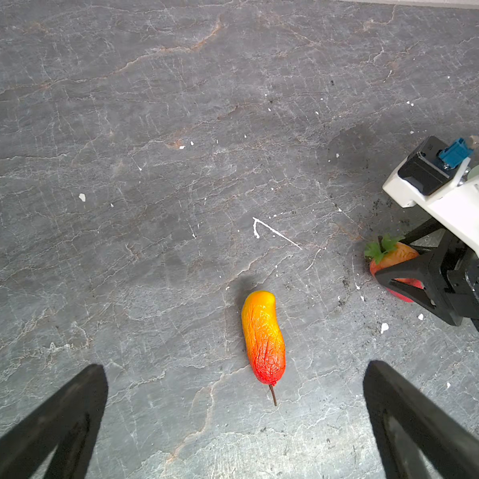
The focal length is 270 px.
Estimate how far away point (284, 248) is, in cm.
32.1
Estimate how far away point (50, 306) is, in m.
0.269
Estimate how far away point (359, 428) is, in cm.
27.8
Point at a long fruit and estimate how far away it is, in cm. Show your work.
Pixel: (265, 343)
Edge pixels: (254, 292), (277, 404)
Apparent size = √((277 - 254)² + (404 - 292)²) = 114 px
Actual size ≈ 11.1 cm
Distance from the camera = focal length × actual size / apparent size = 270 × 11.1 / 114 = 26.3 cm
